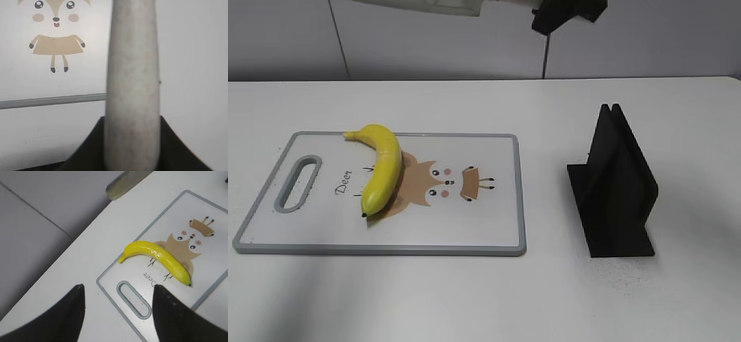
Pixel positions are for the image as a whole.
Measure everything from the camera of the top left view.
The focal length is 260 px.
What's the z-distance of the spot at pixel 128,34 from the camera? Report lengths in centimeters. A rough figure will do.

8 cm

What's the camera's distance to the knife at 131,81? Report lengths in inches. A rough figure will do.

3 in

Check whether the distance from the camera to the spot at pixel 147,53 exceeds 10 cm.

No

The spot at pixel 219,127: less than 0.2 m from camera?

No

